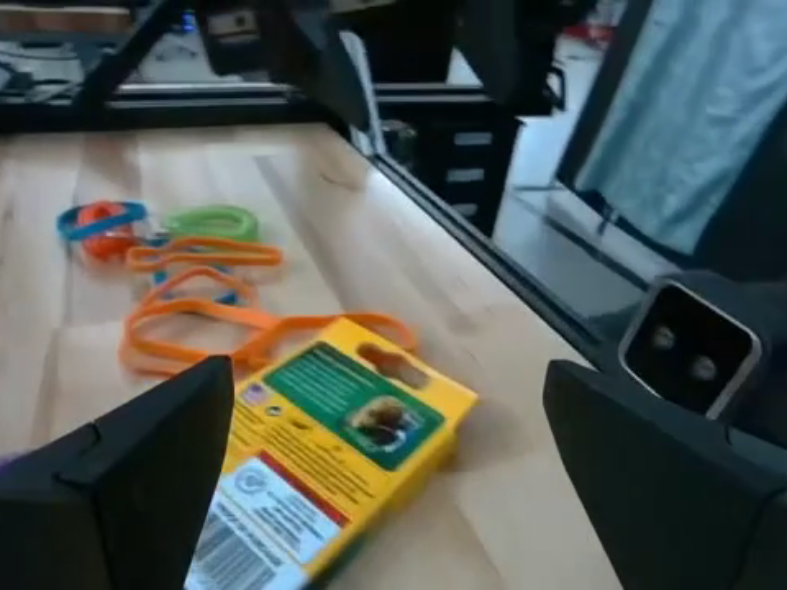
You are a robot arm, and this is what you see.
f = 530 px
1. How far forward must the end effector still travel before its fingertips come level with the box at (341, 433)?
Around 5.8 centimeters
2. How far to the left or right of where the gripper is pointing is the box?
Left: 1.1 centimeters
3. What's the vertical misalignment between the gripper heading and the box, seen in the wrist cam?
Down: 4.9 centimeters
